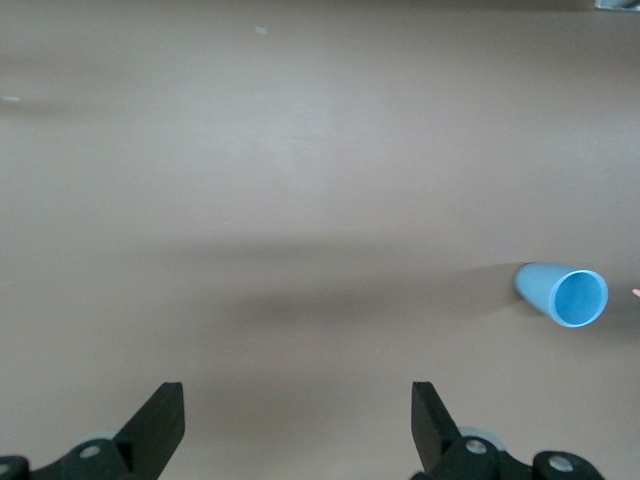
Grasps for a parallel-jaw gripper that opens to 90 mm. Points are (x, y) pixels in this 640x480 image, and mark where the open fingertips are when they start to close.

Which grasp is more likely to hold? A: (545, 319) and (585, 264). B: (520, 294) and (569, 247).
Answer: A

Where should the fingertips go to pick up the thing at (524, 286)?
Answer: [[549, 322], [582, 263]]

